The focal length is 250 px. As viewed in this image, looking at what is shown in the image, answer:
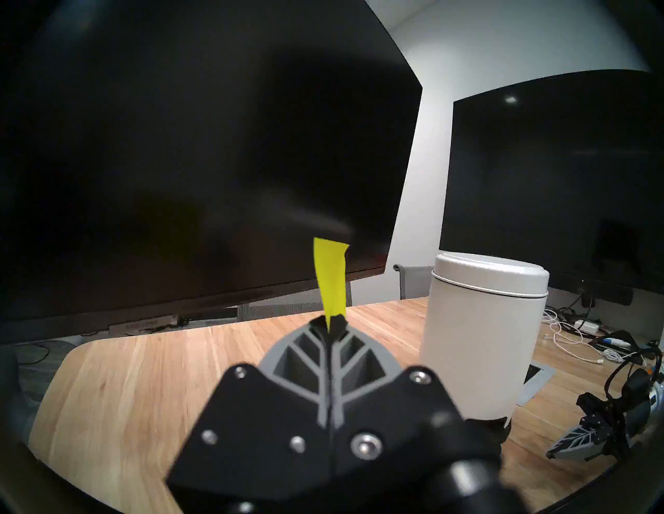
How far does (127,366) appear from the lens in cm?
41.5

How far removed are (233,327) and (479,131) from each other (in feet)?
5.118

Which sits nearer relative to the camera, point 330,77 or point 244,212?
point 244,212

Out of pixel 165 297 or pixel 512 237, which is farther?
pixel 512 237

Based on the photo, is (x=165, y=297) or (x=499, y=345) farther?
(x=499, y=345)

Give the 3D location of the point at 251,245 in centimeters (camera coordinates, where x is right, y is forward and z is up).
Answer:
(-6.9, 22.1, 0.9)

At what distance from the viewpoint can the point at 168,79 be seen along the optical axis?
13.3 cm

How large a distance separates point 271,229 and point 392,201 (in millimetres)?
265

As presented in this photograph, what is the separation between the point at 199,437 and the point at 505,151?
1589 millimetres

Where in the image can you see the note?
(330,276)

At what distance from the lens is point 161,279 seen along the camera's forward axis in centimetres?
16.4

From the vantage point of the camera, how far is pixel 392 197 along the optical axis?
427 millimetres

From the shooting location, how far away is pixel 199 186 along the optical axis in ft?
0.559

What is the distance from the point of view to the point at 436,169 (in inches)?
67.16

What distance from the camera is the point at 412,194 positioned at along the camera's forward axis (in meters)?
1.893

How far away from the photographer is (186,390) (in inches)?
15.22

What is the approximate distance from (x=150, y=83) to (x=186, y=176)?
0.062 metres

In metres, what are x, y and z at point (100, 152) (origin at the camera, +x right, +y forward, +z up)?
(-0.127, 0.116, 0.057)
